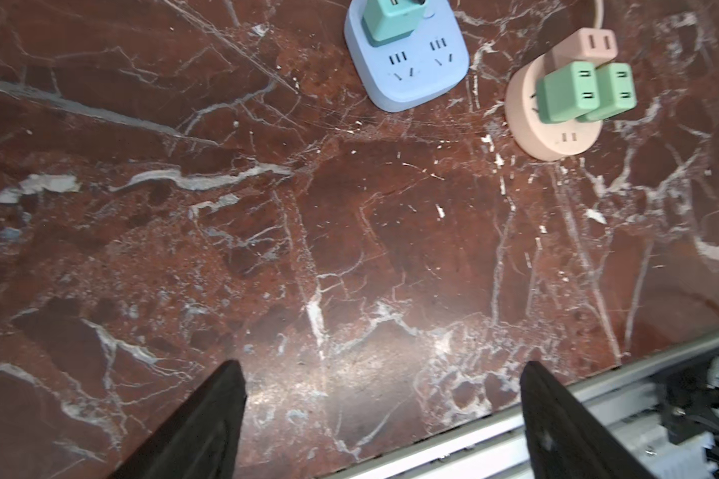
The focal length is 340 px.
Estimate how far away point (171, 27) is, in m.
0.269
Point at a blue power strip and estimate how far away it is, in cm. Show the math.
Pixel: (407, 71)
Edge pixels: (354, 62), (456, 21)
Span in the image = √((456 - 354)² + (62 - 21)²) = 110 px
Actual span ≈ 10.3 cm
Depth = focal length · actual span / span in the image = 340 · 10.3 / 110 = 31.8 cm
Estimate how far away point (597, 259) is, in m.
0.373
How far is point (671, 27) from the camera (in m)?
0.451
